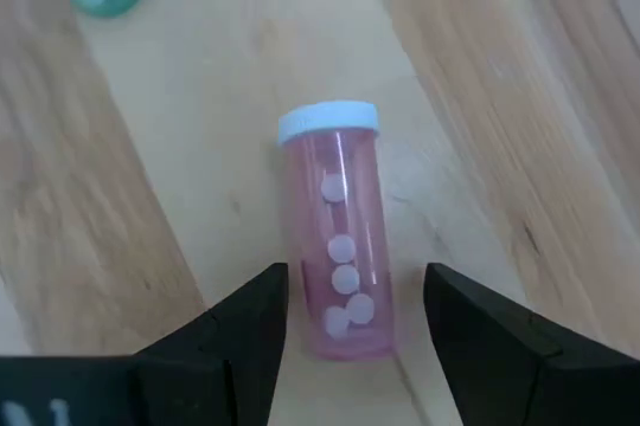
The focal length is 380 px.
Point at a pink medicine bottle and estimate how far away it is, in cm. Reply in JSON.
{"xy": [328, 129], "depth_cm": 9.7}
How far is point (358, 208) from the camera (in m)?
0.101
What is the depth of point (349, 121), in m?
0.097
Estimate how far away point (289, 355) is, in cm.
10.5
